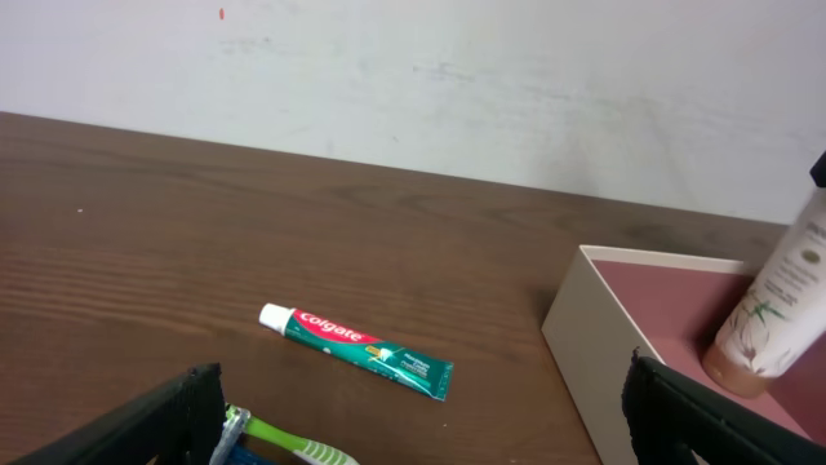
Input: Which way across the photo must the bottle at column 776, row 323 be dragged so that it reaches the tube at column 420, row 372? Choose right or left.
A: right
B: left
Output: B
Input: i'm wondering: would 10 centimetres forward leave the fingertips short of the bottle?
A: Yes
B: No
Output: A
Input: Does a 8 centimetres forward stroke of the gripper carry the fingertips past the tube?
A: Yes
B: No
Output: B
